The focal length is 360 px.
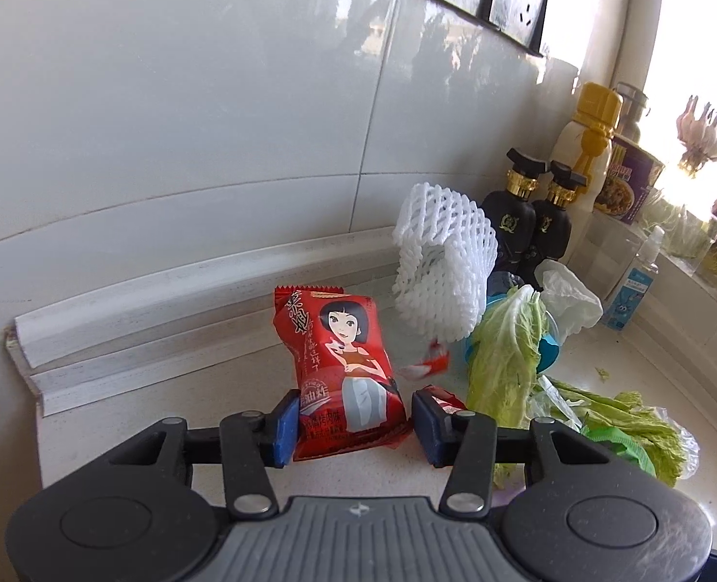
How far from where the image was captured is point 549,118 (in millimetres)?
354

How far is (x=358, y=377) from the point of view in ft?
0.392

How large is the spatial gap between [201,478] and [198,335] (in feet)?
0.311

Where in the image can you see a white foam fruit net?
(441, 270)

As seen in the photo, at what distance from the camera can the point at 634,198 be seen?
35.2cm

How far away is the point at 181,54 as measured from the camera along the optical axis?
0.441ft

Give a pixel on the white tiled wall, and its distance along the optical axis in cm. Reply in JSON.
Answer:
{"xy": [167, 130], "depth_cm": 15.4}

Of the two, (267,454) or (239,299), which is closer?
(267,454)

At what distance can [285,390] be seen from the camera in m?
0.217

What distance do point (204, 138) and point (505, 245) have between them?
0.269 metres

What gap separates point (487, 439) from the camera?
7.9 cm

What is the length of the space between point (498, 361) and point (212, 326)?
187 mm

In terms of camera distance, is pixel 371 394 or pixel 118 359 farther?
pixel 118 359

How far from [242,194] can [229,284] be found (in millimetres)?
56

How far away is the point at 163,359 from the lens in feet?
0.665

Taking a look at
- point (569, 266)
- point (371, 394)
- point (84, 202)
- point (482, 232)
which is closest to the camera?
point (371, 394)

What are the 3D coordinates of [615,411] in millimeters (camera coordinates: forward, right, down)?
(199, 187, 84)

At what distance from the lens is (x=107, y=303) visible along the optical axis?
168mm

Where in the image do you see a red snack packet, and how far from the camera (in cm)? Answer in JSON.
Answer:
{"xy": [347, 372], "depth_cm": 12.1}

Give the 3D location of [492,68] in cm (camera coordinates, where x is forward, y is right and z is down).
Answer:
(26.1, 12.0, -20.3)
